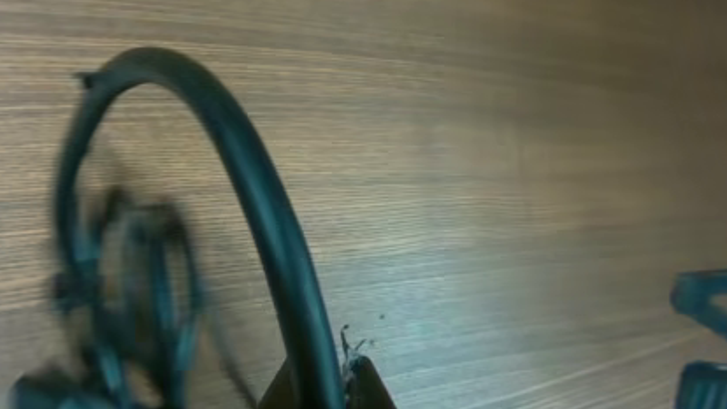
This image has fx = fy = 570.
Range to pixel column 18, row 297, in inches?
11.3 inches
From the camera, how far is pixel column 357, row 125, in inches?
16.4 inches
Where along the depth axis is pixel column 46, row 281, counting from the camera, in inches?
11.6 inches
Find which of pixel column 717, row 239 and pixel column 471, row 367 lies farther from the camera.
pixel column 717, row 239
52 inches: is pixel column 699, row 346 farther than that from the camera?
no
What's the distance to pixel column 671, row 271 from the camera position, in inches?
22.9 inches
